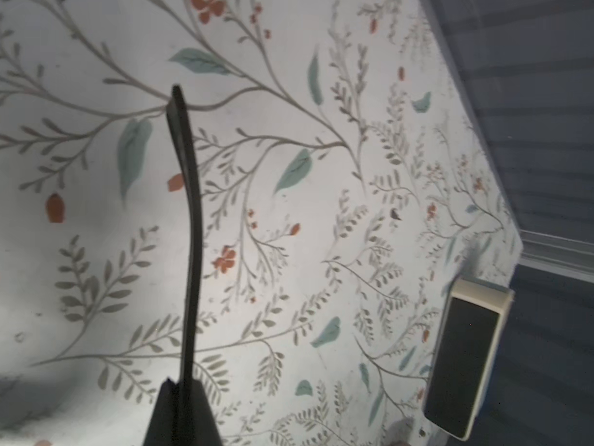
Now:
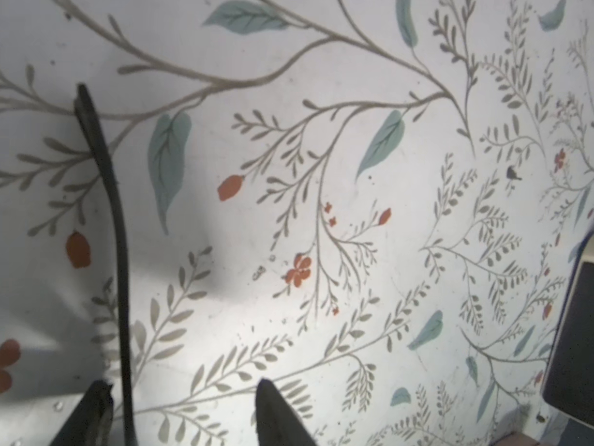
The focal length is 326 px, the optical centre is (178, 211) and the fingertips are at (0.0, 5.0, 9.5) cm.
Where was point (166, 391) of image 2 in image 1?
[109, 342]
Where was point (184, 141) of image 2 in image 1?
[145, 141]
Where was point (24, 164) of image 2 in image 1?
[25, 134]
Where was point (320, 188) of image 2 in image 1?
[246, 196]
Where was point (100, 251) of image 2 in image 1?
[72, 212]
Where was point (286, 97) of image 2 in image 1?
[224, 123]
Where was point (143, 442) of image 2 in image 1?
[84, 384]
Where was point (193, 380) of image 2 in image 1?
[132, 337]
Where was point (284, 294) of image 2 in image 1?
[212, 277]
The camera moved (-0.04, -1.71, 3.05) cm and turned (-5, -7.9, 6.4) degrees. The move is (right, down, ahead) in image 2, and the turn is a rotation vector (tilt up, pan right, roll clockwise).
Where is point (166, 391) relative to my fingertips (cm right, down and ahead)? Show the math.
Match in image 1: (109, 342)
Lens distortion: small
Without the rotation = (109, 342) rotated by (5, 7.9, -6.4) degrees = (169, 312)
Disparity in y = 312 − 391 = -79 px
Pixels from centre = 312 − 211 = 101 px
Depth = (focal length × move down − pixels from centre × move ahead) / disparity = (326 × (-1.71) − 101 × 3.05) / (-79) = (-557.46 − 308.05) / (-79) = -865.51 / (-79) = 11.0 cm
Right of the camera ≈ -0.4 cm
Down from the camera ≈ 5.7 cm
Offset = (right, down, depth) − fingertips = (-0.4, 5.7, 11.0) − (0.0, 5.0, 9.5) = (-0.4, 0.7, 1.5) cm
Between the fingers? maybe
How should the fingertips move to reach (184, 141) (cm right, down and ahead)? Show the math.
Match in image 1: (145, 141)
Lens distortion: small
Without the rotation = (145, 141) rotated by (5, 7.9, -6.4) degrees = (180, 113)
Disparity in y = 113 − 141 = -28 px
Pixels from centre = 113 − 211 = -98 px
Depth = (focal length × move down − pixels from centre × move ahead) / disparity = (326 × (-1.71) − (-98) × 3.05) / (-28) = (-557.46 − (-298.9)) / (-28) = -258.56 / (-28) = 9.2 cm
Right of the camera = (x − centre x) × depth / focal length = (184 − 178) × 9.2 / 326 = 0.2 cm
Down from the camera = (y − centre y) × depth / focal length = (141 − 211) × 9.2 / 326 = -2.0 cm
Offset = (right, down, depth) − fingertips = (0.2, -2.0, 9.2) − (0.0, 5.0, 9.5) = (0.2, -7.0, -0.3) cm
Between the fingers? no
